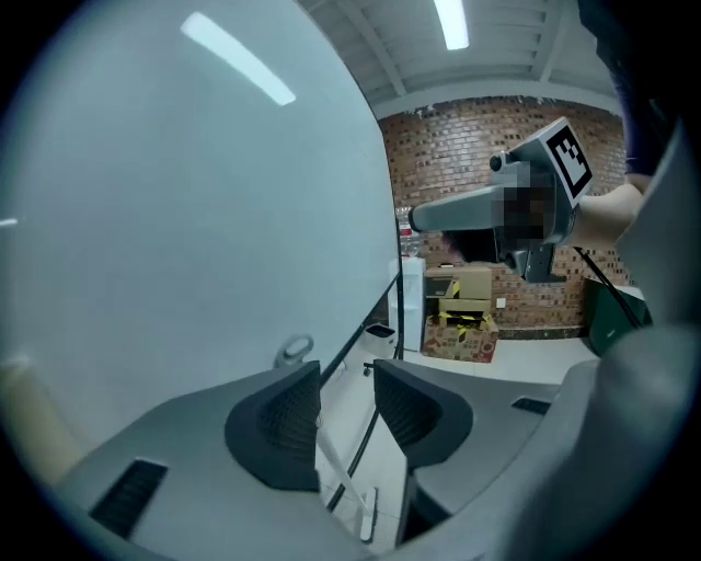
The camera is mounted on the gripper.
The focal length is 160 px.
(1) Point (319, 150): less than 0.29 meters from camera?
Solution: yes
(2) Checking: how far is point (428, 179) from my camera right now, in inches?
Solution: 54.9 inches
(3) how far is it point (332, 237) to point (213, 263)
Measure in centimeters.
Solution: 16.8 centimeters
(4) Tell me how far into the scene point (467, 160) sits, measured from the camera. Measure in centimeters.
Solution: 116.4 centimeters
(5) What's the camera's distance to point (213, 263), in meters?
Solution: 0.095 meters
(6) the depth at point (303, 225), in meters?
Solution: 0.182 meters
